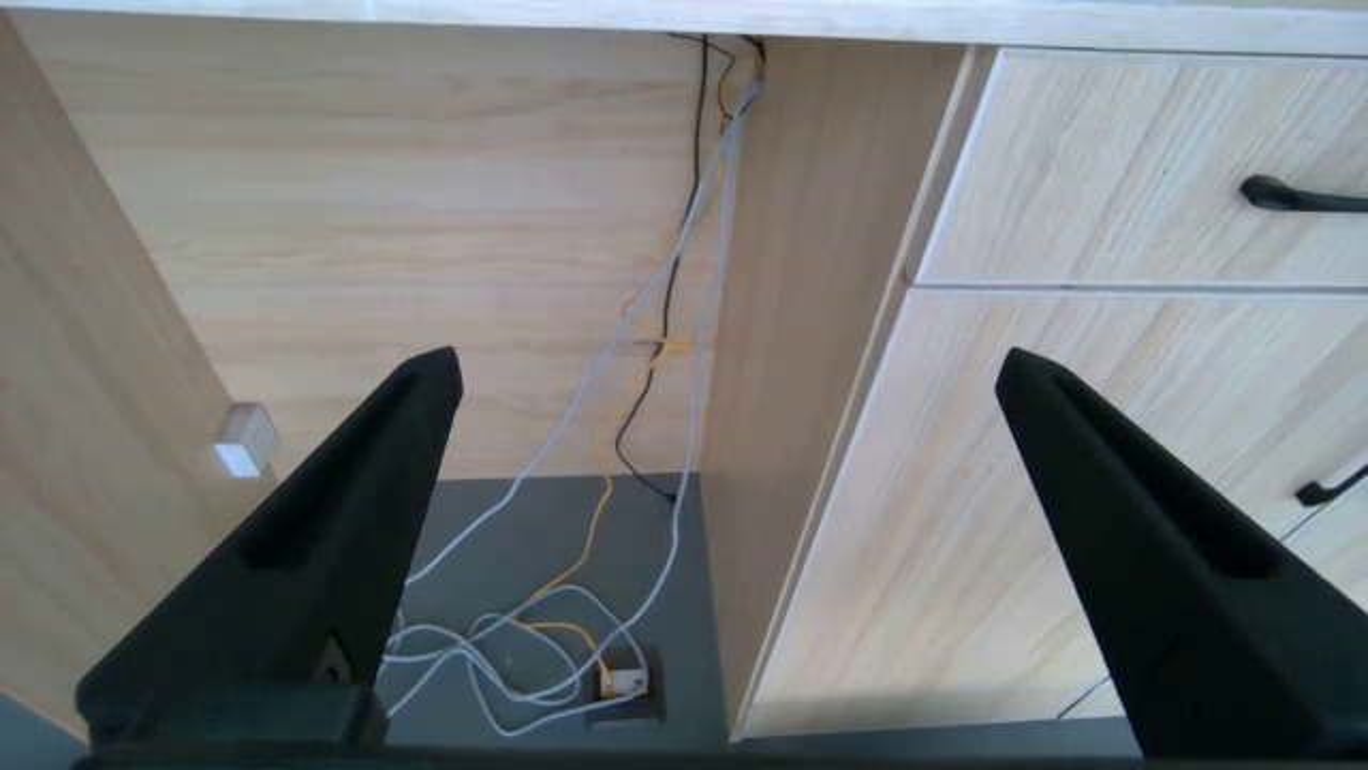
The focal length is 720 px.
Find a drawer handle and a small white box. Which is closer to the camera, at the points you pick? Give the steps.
Drawer handle: pixel (1304, 197), depth: about 35.6 cm
Small white box: pixel (246, 439), depth: about 103.5 cm
Depths: 35.6 < 103.5
Closer: drawer handle
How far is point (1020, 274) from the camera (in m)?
0.39
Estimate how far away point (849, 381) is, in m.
0.47
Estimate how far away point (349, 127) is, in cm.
80.6
